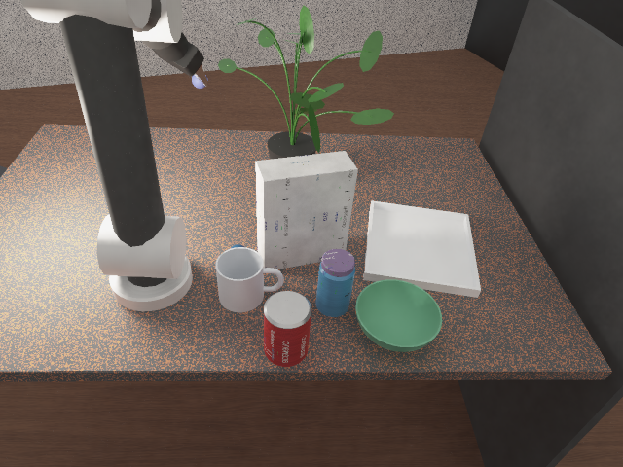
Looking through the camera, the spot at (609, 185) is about 84 centimeters away.
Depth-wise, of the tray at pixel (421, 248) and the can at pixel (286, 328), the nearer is the can.
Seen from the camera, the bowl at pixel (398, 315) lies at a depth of 84 centimeters.
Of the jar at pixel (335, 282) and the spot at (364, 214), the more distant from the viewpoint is the spot at (364, 214).
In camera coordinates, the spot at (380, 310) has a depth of 85 centimeters.
